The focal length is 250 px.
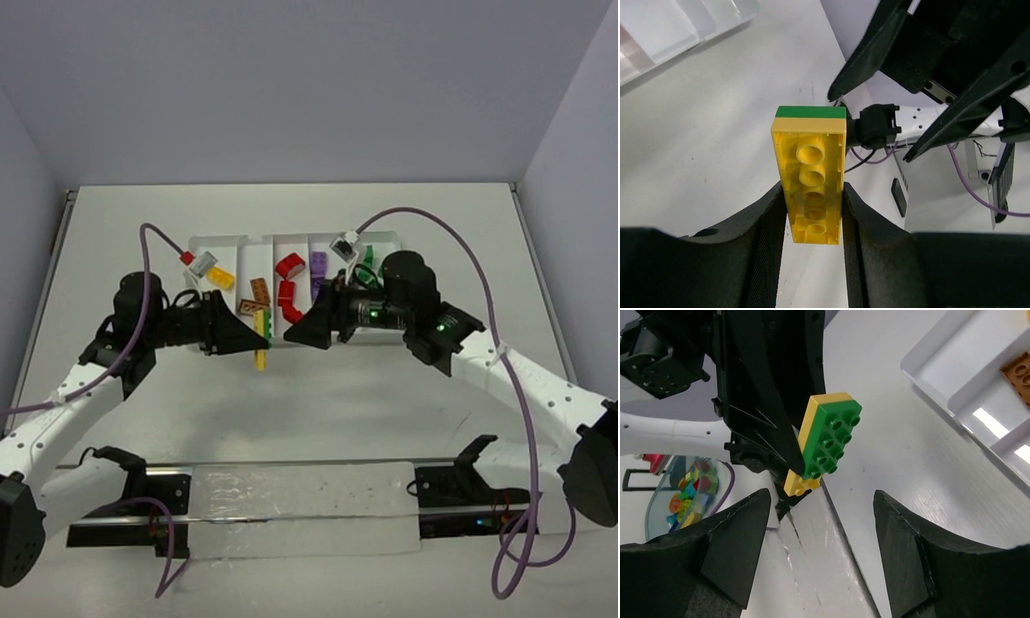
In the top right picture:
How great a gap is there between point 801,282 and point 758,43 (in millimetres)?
420

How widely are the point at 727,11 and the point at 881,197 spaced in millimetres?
662

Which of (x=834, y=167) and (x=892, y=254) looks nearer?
(x=892, y=254)

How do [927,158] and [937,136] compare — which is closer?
[937,136]

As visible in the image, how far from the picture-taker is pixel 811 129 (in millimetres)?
98

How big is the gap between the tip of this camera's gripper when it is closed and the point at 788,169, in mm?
38

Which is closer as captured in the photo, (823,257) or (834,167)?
(834,167)

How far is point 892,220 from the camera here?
34.84 inches

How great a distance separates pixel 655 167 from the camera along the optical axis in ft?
0.860

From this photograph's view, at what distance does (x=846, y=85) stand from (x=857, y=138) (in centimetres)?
37.5

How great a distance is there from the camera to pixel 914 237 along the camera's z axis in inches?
1.44

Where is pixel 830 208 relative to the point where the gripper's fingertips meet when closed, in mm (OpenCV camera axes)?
(9, 11, -14)

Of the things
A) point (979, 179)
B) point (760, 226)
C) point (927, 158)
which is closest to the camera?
point (760, 226)

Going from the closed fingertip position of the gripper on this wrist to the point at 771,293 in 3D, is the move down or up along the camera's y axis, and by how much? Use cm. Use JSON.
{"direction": "down", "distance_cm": 3.9}

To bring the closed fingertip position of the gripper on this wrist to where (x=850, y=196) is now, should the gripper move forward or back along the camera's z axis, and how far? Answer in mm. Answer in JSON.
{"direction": "back", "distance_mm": 32}

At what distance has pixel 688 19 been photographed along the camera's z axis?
0.311 metres

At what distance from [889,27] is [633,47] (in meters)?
0.238

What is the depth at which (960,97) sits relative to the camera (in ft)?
0.472

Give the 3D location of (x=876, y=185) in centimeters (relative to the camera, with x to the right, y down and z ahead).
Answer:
(16.6, 9.3, 79.7)

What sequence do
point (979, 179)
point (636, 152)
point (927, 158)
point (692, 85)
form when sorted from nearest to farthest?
point (636, 152)
point (692, 85)
point (979, 179)
point (927, 158)

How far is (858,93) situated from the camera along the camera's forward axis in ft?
2.471

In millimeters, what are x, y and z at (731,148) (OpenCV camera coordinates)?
(-129, -9, 346)

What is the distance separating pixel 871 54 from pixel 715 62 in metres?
0.257

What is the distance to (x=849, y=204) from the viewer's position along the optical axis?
10.5 centimetres

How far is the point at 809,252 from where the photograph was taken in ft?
1.539

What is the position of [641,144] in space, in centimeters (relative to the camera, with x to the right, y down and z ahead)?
(-18.6, -1.2, 25.4)

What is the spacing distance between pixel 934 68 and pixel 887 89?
2.041 ft
